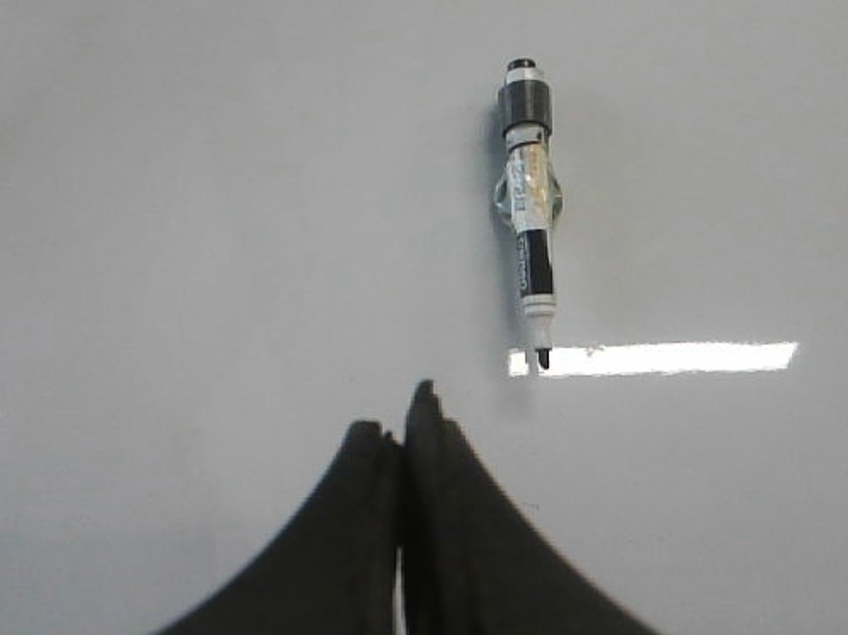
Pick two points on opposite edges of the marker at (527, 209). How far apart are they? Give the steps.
Real size: about 12.8 cm
Edge pixels: (527, 58), (527, 347)
Apparent size = 347 - 58 = 289 px
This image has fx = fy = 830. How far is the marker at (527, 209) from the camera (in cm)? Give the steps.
Distance from the camera = focal length * real size / apparent size = 830 * 12.8 / 289 = 36.8 cm
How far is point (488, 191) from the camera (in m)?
0.382
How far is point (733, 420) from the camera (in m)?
0.355
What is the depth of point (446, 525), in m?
0.090
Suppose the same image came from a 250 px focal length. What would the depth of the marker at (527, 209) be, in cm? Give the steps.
Distance from the camera = focal length * real size / apparent size = 250 * 12.8 / 289 = 11.1 cm
